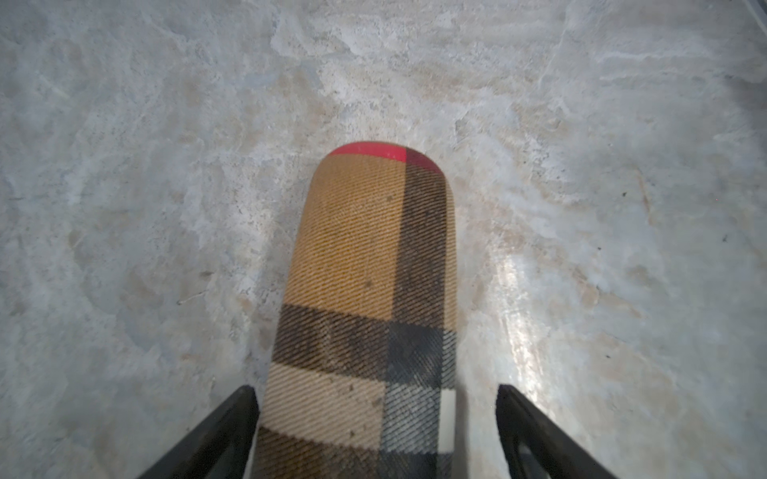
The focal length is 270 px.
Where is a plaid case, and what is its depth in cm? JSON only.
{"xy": [358, 416], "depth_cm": 7.2}
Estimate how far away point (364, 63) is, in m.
0.163
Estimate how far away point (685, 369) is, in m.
0.115
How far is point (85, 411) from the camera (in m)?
0.108
